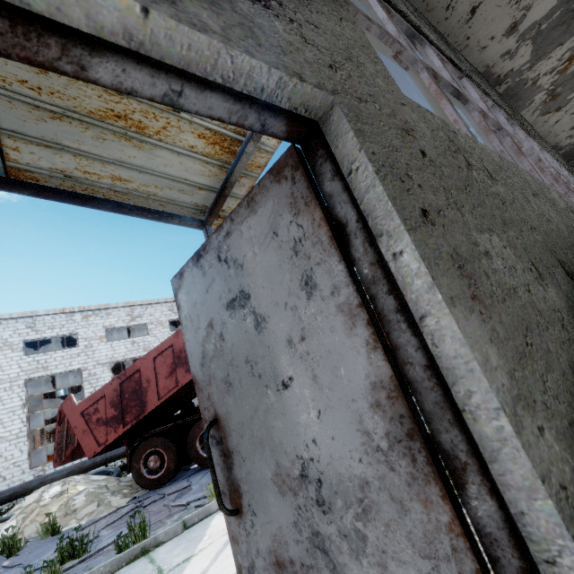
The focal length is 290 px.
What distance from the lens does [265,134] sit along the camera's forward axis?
104cm

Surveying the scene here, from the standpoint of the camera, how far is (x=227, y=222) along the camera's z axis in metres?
1.42

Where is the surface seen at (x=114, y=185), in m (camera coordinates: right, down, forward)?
(-1.27, -0.75, 2.12)

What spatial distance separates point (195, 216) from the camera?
2.58m

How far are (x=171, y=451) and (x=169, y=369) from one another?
2210 millimetres

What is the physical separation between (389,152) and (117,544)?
594 cm

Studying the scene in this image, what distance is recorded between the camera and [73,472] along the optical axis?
45.6 ft

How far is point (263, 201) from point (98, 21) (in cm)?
71

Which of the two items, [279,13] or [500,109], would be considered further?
[500,109]

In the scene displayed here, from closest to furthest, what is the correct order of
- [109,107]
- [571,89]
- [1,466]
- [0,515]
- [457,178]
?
[457,178] < [109,107] < [571,89] < [0,515] < [1,466]

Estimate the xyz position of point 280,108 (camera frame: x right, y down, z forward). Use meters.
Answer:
(-0.02, -0.62, 0.99)

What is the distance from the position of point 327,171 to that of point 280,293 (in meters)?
0.50

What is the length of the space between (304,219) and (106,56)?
0.70 m

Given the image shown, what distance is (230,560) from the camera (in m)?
2.95

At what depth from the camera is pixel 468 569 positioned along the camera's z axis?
721mm

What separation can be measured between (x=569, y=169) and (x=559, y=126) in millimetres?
1839

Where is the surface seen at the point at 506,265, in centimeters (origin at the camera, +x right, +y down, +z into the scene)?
(95, -10, 125)

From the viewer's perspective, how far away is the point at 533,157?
17.2ft

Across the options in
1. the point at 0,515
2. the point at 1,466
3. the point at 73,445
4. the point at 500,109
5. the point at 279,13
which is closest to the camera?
the point at 279,13

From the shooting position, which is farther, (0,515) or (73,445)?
(0,515)

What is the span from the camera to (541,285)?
140cm

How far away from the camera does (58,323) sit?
19.9 metres

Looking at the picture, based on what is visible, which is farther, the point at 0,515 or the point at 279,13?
the point at 0,515
